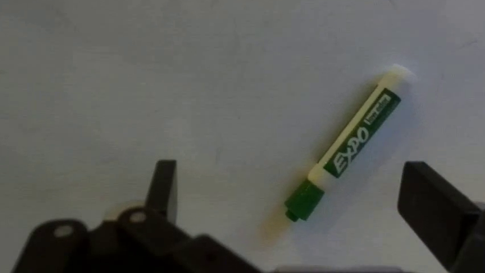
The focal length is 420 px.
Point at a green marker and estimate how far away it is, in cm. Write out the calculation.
Position in the image: (380, 105)
Edges: (290, 218), (407, 69)
Size in the image = √((407 − 290)² + (218 − 69)²) = 189 px
Real size ≈ 12.8 cm
Depth = focal length × real size ÷ size in the image = 420 × 12.8 ÷ 189 = 28.4 cm
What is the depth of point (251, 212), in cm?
29.2
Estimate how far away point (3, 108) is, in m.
0.278
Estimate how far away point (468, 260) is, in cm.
9.1
